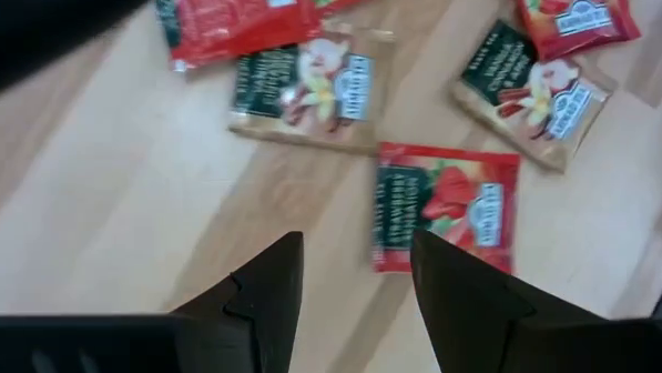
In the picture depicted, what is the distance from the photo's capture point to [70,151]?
6.78 inches

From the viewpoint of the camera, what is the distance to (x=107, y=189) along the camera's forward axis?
17.4 centimetres

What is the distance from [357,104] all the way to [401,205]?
56mm

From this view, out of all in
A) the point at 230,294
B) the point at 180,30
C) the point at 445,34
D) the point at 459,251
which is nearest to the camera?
the point at 230,294

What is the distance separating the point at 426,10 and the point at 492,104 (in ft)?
0.203

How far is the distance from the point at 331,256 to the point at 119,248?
0.104 m

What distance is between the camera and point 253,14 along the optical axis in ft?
0.565

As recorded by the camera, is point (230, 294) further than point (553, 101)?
No

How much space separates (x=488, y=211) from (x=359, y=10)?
0.410ft

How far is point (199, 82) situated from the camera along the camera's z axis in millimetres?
178

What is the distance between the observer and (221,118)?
0.588ft

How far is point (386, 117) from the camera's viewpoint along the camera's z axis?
18.8 centimetres

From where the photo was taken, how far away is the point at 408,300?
0.187m

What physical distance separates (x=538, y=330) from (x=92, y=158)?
19.4cm

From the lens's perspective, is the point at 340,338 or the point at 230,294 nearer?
the point at 230,294

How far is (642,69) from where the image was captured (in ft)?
0.667

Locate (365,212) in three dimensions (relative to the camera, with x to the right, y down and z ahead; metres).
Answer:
(0.018, 0.013, 0.185)

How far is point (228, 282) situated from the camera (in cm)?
7.2

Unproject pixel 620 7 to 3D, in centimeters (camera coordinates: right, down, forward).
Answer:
(16.0, -9.9, 19.8)

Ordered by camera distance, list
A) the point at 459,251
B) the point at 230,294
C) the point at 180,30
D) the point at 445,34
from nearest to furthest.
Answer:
the point at 230,294 → the point at 459,251 → the point at 180,30 → the point at 445,34

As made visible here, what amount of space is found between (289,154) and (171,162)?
0.059 m

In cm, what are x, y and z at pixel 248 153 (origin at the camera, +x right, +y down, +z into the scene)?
(-4.1, -1.6, 18.0)

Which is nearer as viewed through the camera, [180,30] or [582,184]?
[180,30]
